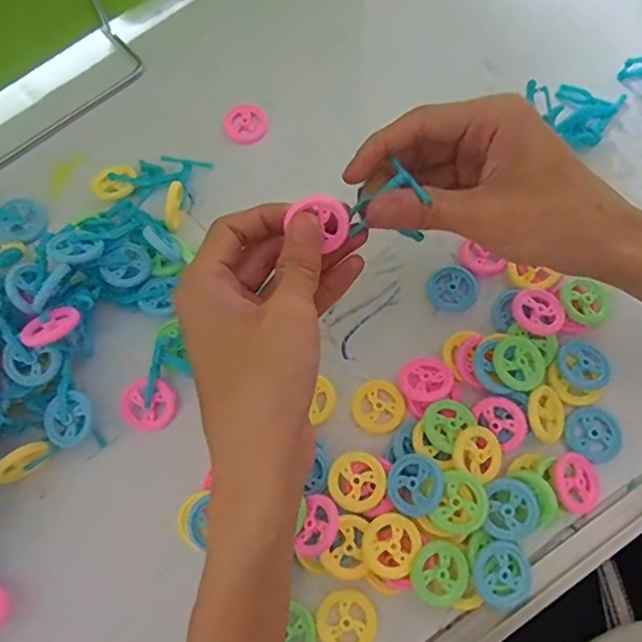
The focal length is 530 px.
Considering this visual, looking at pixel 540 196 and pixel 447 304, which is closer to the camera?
pixel 540 196

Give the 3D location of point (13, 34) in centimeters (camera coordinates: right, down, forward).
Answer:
(-26.6, -24.7, 45.4)

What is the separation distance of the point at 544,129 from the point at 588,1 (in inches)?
10.76

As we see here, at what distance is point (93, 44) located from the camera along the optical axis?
15.58 inches

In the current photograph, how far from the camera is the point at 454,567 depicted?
0.857 ft

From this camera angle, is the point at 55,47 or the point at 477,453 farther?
the point at 55,47

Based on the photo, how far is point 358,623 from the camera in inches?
10.26

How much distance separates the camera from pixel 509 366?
28.2cm

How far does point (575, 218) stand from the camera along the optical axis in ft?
0.733

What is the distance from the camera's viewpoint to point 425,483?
263 mm

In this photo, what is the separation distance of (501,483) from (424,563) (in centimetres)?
5.5

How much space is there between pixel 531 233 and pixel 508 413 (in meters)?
0.104

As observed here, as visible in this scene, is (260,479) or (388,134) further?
(388,134)

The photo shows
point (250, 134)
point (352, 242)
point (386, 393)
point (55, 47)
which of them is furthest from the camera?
point (55, 47)

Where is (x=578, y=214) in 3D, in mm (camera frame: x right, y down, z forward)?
(109, -45, 223)

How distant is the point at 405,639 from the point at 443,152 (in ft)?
0.790

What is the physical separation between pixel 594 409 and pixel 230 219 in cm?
21.9

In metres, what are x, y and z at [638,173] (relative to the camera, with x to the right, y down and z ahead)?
(0.208, -0.096, 0.343)

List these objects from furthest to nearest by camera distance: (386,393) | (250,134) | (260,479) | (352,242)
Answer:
1. (250,134)
2. (386,393)
3. (352,242)
4. (260,479)

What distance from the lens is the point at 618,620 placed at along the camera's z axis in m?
0.346

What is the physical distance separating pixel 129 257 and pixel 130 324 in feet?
0.136

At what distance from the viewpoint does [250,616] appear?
19.2 centimetres

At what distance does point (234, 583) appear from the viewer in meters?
0.191
